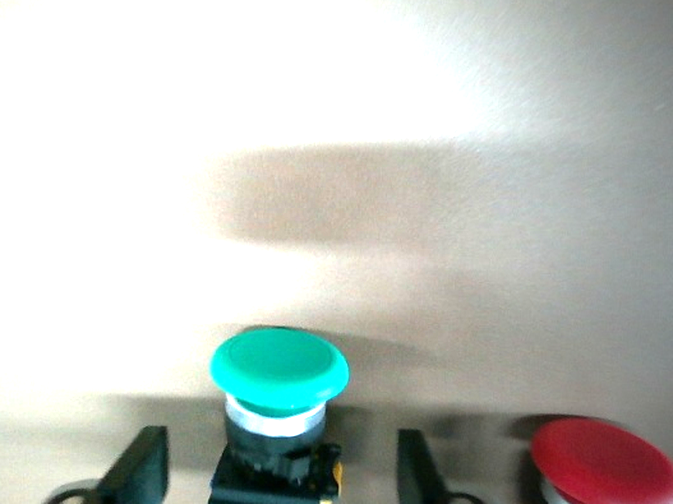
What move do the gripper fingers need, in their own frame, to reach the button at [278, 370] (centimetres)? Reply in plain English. The move is 0.0 cm left, 3.6 cm up and 2.6 cm back.
